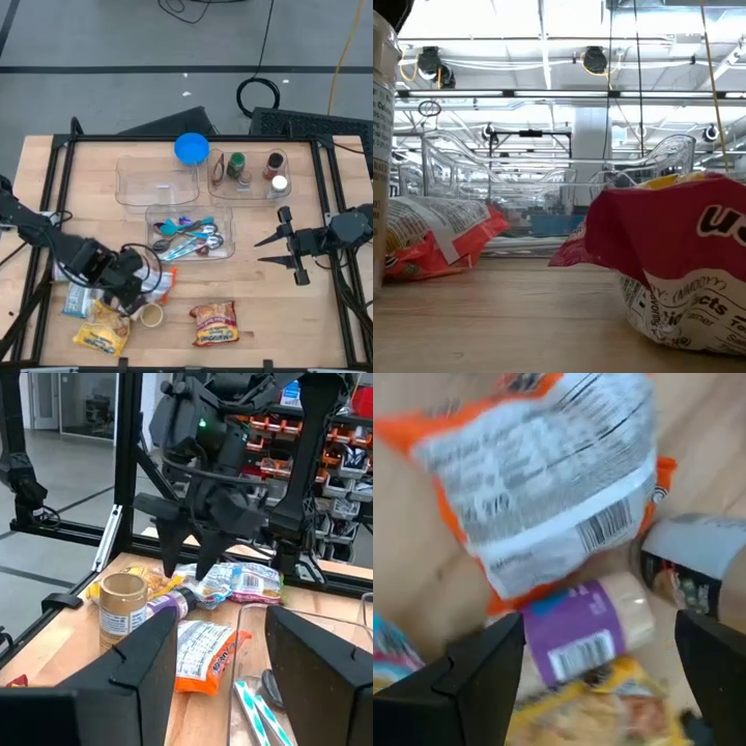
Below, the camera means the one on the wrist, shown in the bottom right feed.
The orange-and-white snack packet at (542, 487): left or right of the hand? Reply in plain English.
Aligning the TCP with the orange-and-white snack packet at (542, 487) requires a shift to the left.

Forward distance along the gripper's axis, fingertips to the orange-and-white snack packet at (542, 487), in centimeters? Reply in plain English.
In the gripper's forward direction, the gap from the tips to the orange-and-white snack packet at (542, 487) measures 4.9 cm.

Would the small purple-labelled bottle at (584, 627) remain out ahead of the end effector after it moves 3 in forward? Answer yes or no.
no

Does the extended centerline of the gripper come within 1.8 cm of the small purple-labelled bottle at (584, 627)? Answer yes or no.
no

